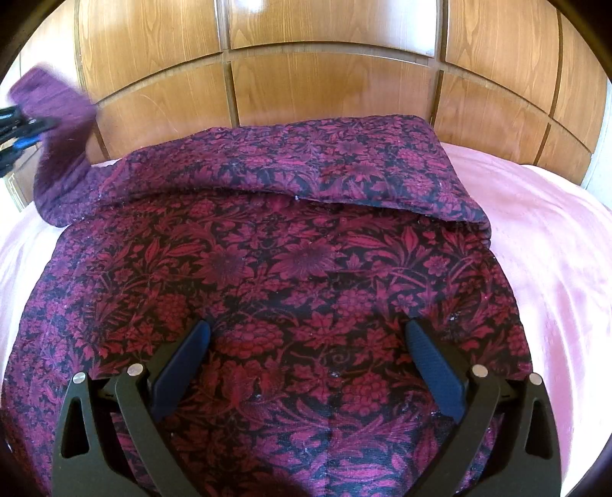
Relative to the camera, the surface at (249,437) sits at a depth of 2.9 inches.
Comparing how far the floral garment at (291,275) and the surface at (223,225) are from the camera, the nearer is the floral garment at (291,275).
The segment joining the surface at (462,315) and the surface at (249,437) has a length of 4.7 inches.
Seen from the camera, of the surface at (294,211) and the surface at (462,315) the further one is the surface at (294,211).
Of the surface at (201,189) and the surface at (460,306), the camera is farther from the surface at (201,189).
